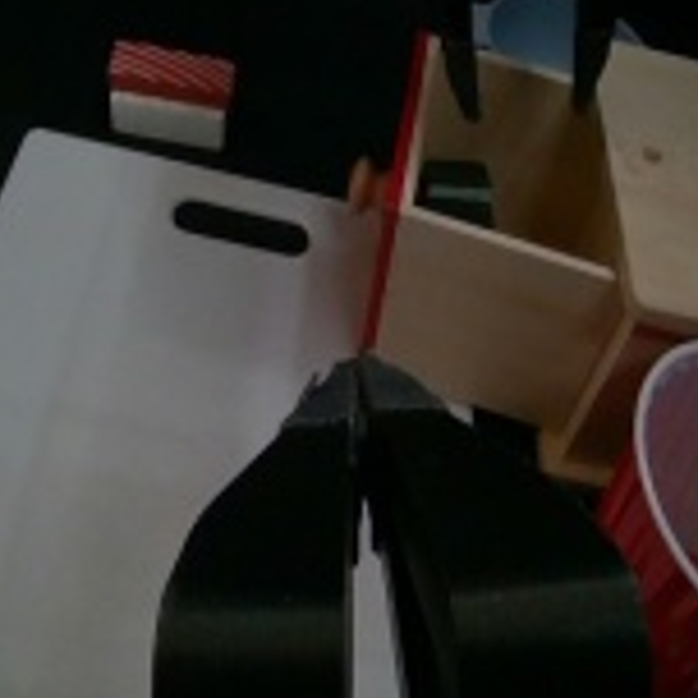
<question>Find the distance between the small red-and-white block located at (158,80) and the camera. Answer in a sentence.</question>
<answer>In this image, the depth of the small red-and-white block located at (158,80) is roughly 38.7 centimetres.</answer>
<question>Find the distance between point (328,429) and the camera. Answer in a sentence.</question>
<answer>In this image, the depth of point (328,429) is roughly 11.0 centimetres.</answer>
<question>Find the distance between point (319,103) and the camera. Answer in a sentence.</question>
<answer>In this image, the depth of point (319,103) is roughly 45.8 centimetres.</answer>
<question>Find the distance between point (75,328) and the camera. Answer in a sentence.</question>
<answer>In this image, the depth of point (75,328) is roughly 33.4 centimetres.</answer>
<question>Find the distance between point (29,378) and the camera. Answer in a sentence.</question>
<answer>In this image, the depth of point (29,378) is roughly 31.5 centimetres.</answer>
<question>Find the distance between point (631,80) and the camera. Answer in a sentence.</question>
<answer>In this image, the depth of point (631,80) is roughly 34.3 centimetres.</answer>
